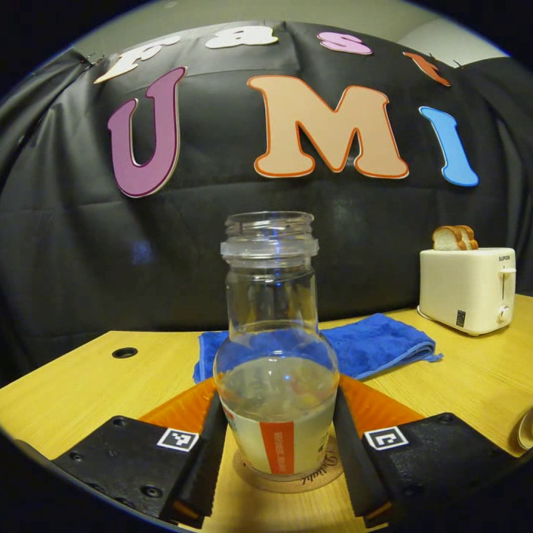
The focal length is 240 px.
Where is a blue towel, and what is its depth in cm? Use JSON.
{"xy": [377, 343], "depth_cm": 29.1}
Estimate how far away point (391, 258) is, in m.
0.45
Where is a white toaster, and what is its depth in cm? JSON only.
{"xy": [466, 289], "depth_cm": 29.0}
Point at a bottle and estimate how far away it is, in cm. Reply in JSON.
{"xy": [275, 357], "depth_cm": 8.8}
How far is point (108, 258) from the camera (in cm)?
41.9
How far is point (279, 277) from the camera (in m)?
0.09
